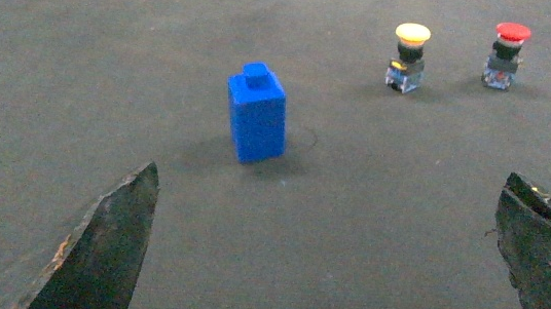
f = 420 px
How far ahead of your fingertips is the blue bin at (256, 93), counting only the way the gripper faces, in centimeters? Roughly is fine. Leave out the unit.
25
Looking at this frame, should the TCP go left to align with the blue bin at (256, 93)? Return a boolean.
True
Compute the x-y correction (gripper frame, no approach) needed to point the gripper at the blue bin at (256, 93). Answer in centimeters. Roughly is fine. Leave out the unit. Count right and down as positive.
[-4, 12]
